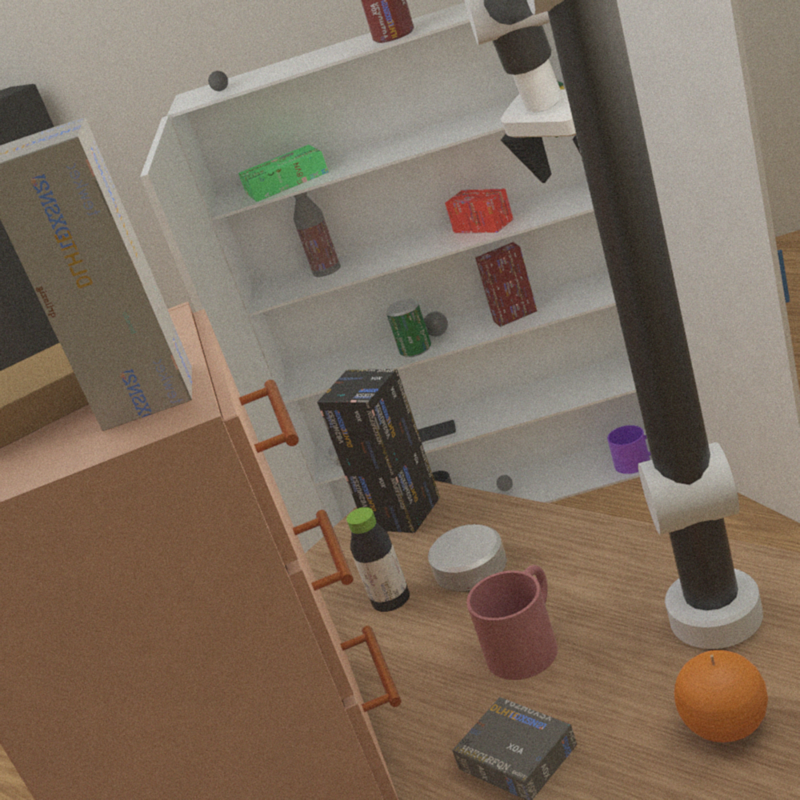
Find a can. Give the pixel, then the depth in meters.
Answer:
(466, 557), 1.321 meters

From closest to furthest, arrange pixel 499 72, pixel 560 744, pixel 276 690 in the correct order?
pixel 276 690
pixel 560 744
pixel 499 72

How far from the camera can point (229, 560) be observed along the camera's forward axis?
0.906 metres

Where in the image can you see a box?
[380,447]

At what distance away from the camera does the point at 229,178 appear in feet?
8.340

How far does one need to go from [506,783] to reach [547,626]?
0.177m

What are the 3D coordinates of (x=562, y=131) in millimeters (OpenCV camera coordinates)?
(169, -280, 1239)

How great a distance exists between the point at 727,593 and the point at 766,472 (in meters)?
1.405

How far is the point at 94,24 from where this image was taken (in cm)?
322.4

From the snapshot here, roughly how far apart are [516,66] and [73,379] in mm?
565

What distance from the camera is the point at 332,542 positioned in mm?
1071

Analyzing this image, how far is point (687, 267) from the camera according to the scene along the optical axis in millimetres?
2359

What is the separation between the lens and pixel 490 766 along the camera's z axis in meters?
1.056

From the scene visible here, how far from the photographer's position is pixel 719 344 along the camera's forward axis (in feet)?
7.832

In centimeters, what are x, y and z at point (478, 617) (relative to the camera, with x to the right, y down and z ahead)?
(7.6, 21.1, 115.6)

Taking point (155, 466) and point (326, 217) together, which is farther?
point (326, 217)

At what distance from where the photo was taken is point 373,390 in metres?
1.387

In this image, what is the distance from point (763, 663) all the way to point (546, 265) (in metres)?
1.669

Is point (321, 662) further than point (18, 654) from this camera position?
Yes
